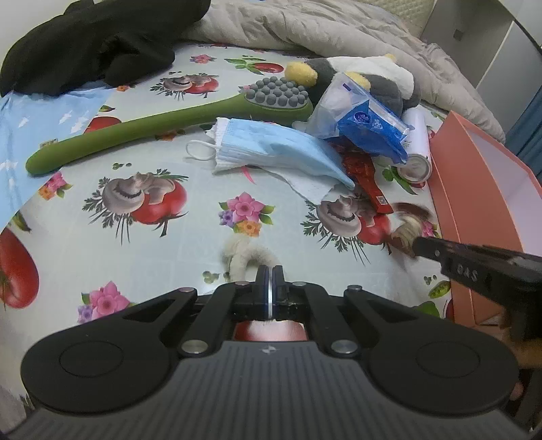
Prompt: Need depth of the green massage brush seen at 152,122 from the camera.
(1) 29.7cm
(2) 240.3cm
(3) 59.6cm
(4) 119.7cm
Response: 1

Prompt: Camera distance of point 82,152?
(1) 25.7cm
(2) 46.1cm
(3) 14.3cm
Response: 1

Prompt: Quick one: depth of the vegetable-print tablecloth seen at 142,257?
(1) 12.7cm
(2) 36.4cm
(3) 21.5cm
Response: 3

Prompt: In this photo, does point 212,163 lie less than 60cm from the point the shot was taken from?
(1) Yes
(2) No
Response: 1

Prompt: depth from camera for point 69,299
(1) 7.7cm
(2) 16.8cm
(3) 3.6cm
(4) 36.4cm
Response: 2

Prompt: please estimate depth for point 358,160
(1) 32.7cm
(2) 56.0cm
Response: 1

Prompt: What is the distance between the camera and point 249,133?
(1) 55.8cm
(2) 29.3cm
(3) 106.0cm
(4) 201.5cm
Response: 2

